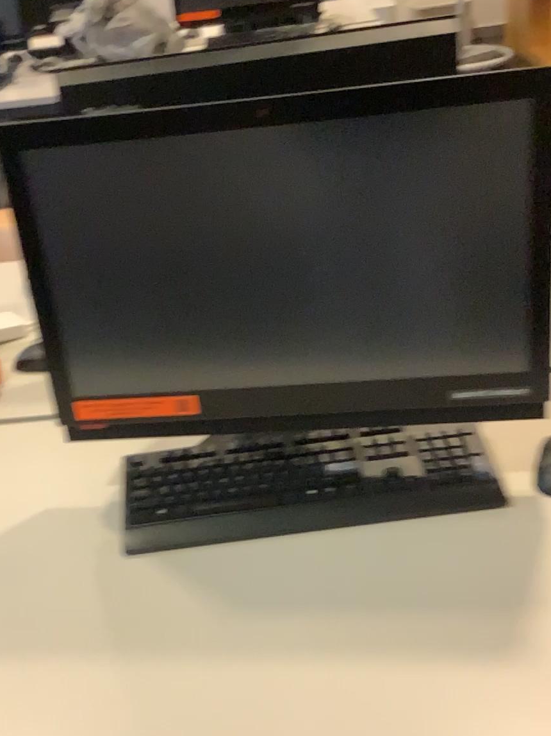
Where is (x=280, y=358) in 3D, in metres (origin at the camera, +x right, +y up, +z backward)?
(0.01, 0.01, -1.20)

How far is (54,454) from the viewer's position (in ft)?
4.56

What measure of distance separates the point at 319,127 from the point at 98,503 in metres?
0.53

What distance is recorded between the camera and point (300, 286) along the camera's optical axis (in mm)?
1158

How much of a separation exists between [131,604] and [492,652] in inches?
15.0

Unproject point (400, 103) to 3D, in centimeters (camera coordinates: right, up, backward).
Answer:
(13, 27, -106)

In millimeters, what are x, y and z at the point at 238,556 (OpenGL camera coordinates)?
(-43, -212, -1156)

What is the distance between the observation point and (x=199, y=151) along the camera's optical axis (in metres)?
1.10

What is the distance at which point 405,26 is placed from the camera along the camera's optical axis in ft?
4.79

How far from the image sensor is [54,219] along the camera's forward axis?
1.13 meters

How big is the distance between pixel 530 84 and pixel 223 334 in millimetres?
424

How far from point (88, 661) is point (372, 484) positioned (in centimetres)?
40

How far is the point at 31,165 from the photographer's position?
109cm

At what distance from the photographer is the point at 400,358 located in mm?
1183

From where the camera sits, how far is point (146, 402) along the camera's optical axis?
48.3 inches

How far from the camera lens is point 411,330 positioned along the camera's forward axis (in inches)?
46.0
